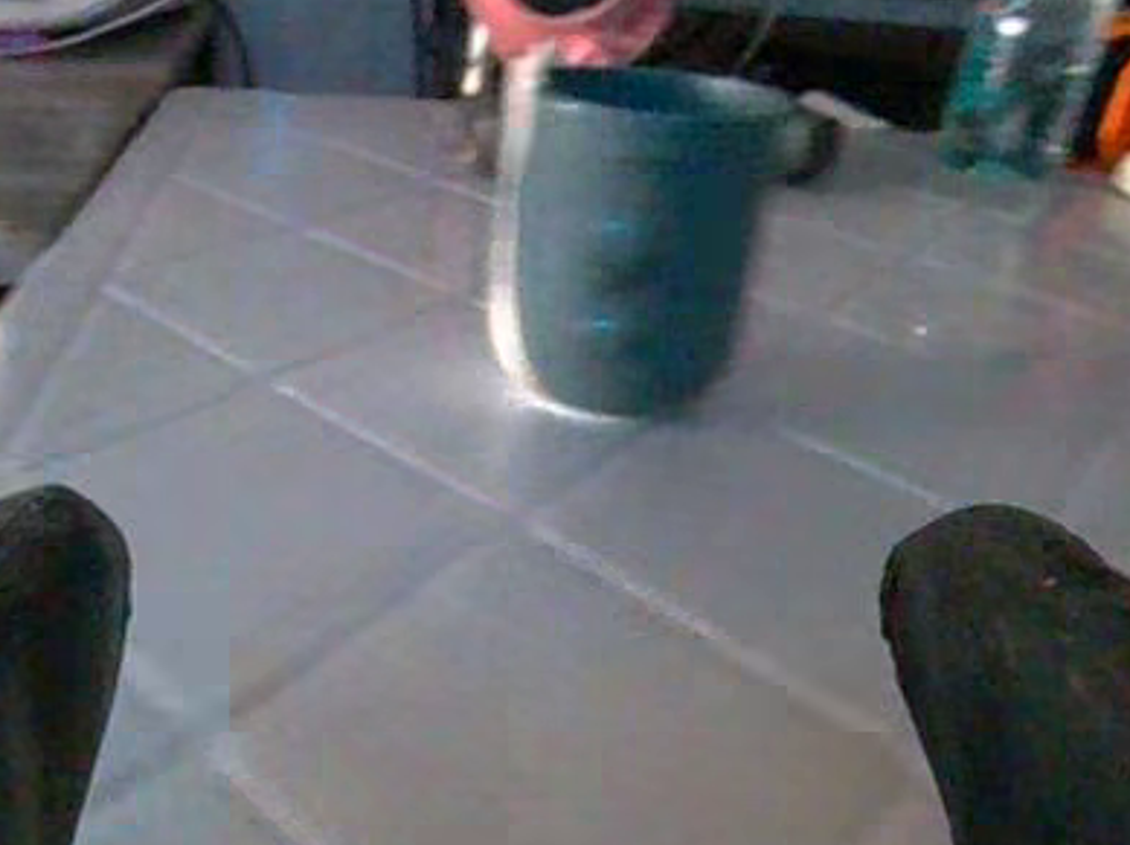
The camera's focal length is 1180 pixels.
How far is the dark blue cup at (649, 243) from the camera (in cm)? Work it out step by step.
Actual span ≈ 6.5 cm
Edge pixels: (505, 208), (748, 267)
Span in pixels = √((748 − 505)² + (267 − 208)²) = 250 px
Depth = focal length × actual span / span in pixels = 1180 × 6.5 / 250 = 30.7 cm
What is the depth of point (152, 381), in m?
0.350
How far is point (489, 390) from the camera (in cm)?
35.3
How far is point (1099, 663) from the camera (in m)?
0.073
